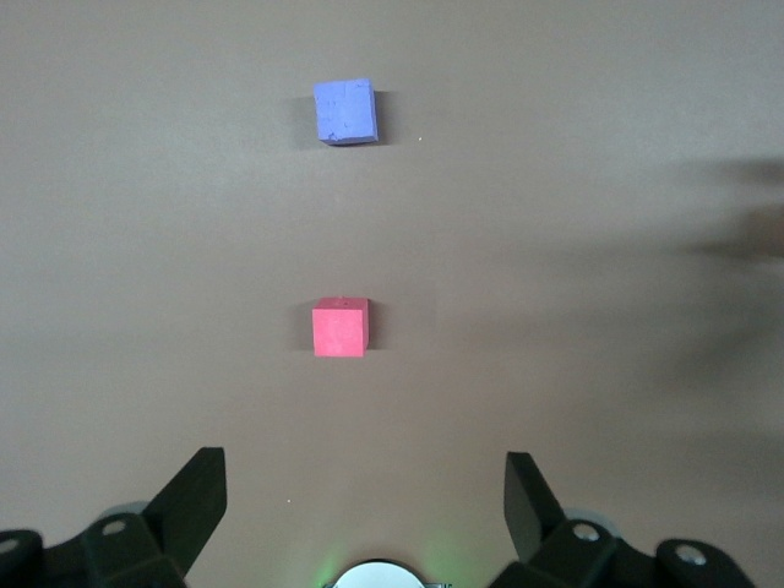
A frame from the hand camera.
[request] Can you tell how far the block at x=344, y=101 is from the camera?
[reply] Roughly 508 mm.
[request] How far should the jaws open to grab the block at x=344, y=101?
[reply] The block at x=344, y=101: about 64 mm.
